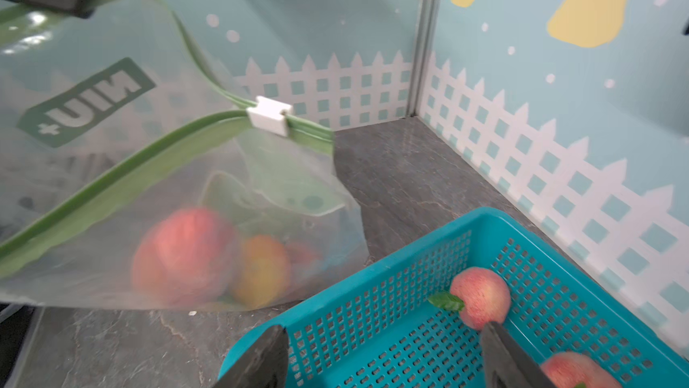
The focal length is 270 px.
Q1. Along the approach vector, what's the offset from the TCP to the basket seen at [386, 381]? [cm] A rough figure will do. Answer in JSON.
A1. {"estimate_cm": 13}

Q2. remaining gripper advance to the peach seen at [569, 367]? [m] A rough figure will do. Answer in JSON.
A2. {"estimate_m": 0.11}

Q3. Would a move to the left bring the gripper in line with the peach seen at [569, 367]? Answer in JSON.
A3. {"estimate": false}

